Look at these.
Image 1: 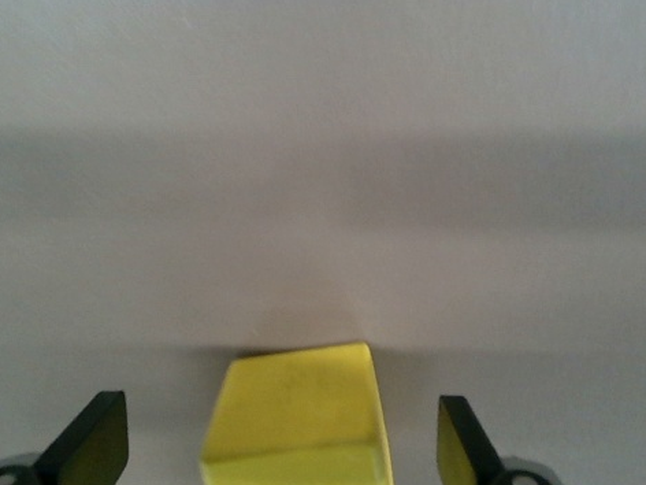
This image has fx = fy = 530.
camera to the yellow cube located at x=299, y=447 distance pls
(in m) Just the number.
0.144
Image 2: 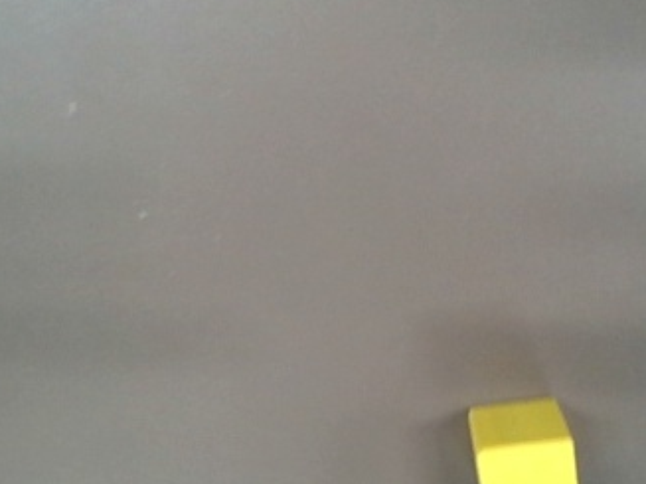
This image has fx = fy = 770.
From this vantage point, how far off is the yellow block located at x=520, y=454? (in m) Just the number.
0.387
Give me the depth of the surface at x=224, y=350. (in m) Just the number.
0.438
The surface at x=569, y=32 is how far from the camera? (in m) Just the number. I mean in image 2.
0.374
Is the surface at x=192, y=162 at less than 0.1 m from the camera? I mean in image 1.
no
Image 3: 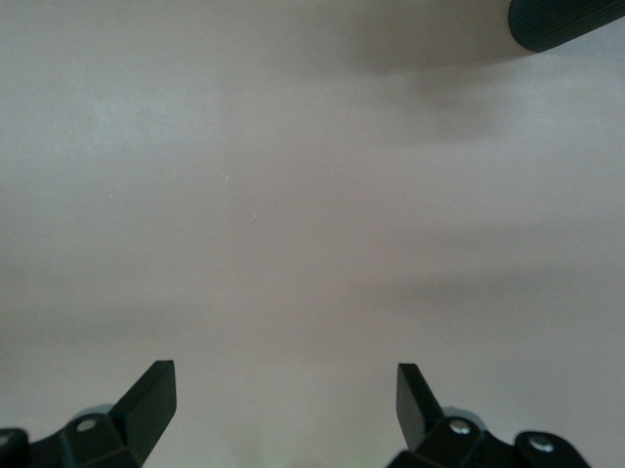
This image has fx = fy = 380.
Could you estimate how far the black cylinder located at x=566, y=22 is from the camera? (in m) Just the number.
0.409
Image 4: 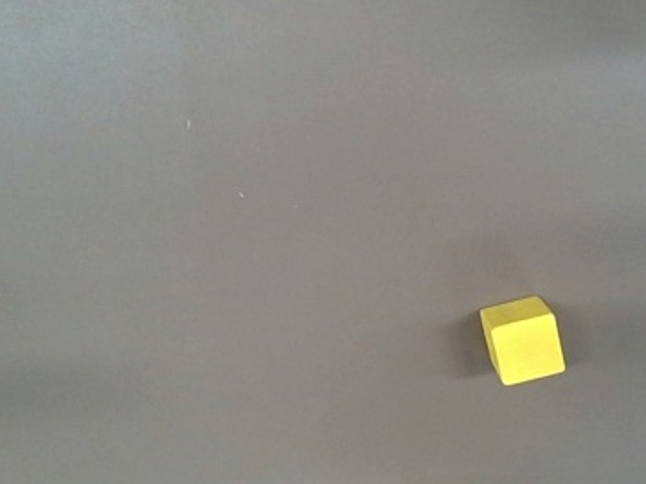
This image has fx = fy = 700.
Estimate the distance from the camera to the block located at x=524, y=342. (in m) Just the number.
0.519
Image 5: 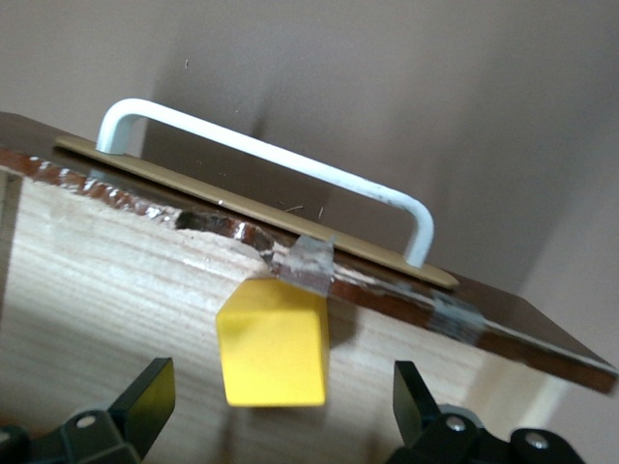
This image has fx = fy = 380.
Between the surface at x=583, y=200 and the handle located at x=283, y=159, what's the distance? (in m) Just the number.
0.268
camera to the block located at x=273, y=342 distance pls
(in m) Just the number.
0.171
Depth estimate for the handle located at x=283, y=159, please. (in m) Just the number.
0.177
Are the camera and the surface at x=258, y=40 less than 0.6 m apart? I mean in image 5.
yes
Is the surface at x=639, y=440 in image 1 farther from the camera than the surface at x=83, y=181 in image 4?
no
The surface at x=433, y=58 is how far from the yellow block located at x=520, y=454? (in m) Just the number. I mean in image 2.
0.207
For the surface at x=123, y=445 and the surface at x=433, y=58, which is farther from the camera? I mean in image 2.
surface at x=123, y=445
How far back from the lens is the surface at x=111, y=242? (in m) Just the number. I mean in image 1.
0.174
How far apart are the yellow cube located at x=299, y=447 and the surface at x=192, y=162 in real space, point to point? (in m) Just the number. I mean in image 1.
0.089
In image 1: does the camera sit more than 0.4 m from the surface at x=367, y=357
no
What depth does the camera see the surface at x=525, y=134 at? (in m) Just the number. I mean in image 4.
0.531
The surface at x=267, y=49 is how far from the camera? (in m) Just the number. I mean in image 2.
0.391
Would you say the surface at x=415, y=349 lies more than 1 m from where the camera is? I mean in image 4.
no
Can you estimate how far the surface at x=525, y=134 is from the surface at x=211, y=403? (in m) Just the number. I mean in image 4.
0.339
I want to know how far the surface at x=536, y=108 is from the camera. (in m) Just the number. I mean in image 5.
0.291
